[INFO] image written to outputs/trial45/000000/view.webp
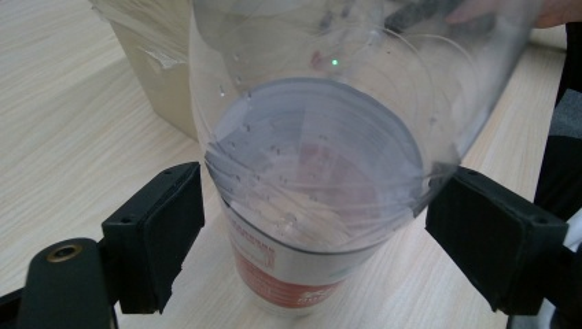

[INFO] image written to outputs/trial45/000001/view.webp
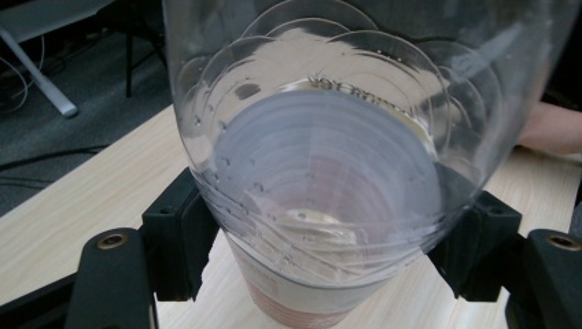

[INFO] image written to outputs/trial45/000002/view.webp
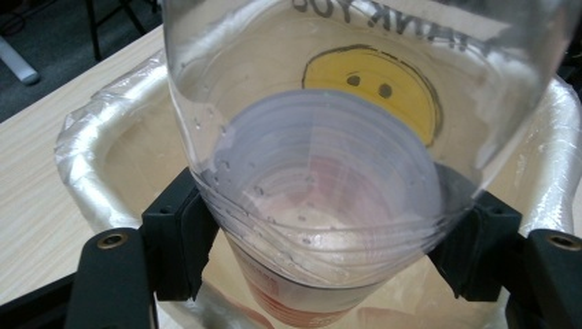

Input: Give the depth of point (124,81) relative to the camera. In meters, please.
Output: Roughly 0.125 m
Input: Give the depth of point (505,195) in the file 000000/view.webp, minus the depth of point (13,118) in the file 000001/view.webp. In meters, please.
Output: -1.407 m
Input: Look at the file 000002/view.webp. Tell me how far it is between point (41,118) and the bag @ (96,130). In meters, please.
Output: Roughly 0.292 m
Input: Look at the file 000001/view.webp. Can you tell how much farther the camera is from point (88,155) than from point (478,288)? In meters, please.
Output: Roughly 1.240 m
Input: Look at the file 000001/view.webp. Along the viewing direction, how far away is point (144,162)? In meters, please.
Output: Roughly 0.457 m
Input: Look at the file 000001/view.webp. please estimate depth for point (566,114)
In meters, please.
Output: Roughly 0.382 m
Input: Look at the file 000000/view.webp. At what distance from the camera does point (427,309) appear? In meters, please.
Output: Roughly 0.183 m
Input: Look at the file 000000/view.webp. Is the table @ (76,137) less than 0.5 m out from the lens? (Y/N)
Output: Y
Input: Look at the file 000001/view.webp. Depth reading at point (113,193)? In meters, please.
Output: Roughly 0.420 m
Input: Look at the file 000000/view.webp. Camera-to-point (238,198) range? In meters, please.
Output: Roughly 0.091 m
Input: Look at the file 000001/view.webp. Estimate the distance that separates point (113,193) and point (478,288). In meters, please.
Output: Roughly 0.458 m
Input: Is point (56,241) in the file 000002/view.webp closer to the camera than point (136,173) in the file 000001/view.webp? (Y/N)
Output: Y
